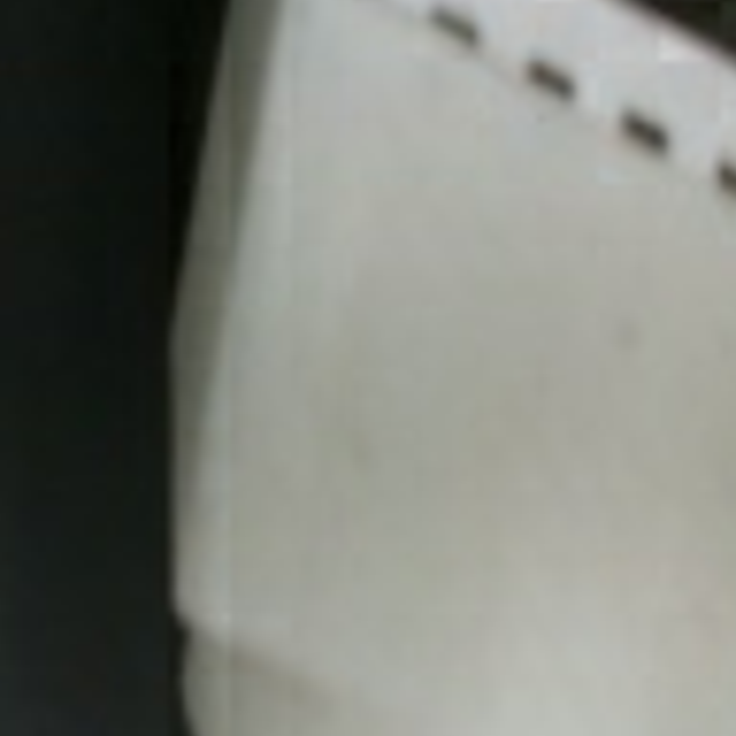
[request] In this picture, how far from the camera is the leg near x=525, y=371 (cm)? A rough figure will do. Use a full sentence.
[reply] Along the camera's viewing axis, the leg near x=525, y=371 is 6 cm out.
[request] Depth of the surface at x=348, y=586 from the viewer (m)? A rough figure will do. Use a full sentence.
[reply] The camera is separated from the surface at x=348, y=586 by 0.07 m.
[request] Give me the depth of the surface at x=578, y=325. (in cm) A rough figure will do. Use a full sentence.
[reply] Seen from the camera, the surface at x=578, y=325 lies at a depth of 6 cm.
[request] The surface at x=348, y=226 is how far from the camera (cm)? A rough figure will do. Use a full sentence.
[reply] Relative to the camera, the surface at x=348, y=226 sits at a depth of 6 cm.
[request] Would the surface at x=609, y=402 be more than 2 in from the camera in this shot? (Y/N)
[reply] Y
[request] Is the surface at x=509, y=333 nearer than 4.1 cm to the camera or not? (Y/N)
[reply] N
